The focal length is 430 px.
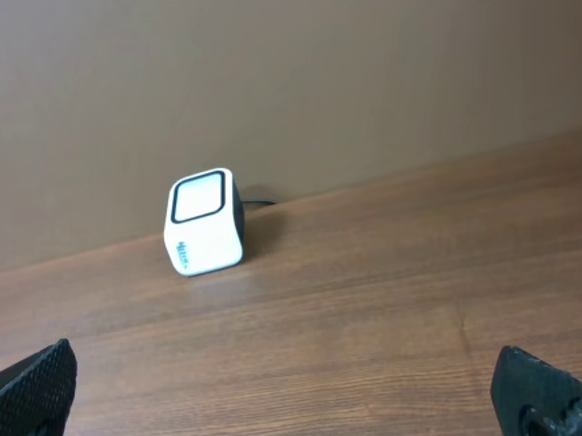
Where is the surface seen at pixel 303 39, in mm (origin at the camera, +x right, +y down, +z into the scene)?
(16, -222, 531)

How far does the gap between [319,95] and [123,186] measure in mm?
320

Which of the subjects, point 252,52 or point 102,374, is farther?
point 252,52

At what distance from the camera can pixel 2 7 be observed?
533mm

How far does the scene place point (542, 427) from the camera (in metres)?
0.08

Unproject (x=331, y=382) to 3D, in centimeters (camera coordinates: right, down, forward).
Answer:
(3.0, 12.3, 32.8)

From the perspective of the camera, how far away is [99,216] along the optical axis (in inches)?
26.49

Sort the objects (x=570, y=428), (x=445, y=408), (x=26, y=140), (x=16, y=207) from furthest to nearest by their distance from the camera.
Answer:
(x=16, y=207) > (x=26, y=140) > (x=445, y=408) > (x=570, y=428)

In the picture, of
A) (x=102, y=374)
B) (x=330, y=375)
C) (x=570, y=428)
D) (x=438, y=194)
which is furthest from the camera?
(x=438, y=194)

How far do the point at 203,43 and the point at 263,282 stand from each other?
310 millimetres

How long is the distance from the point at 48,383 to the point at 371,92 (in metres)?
0.54

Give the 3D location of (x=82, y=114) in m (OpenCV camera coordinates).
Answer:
(-0.292, -0.146, 0.596)

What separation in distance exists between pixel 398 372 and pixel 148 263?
39.6 cm

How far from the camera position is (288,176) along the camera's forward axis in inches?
24.45

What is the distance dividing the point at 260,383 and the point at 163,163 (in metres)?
0.38

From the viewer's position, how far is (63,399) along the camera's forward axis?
0.296 feet

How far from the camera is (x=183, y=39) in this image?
53.9cm

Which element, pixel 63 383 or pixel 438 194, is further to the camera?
pixel 438 194

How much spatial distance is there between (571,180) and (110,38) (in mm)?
573

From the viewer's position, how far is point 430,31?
0.52m

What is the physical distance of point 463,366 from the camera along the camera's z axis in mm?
306

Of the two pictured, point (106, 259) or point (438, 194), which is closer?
point (438, 194)

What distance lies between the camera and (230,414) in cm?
32.9
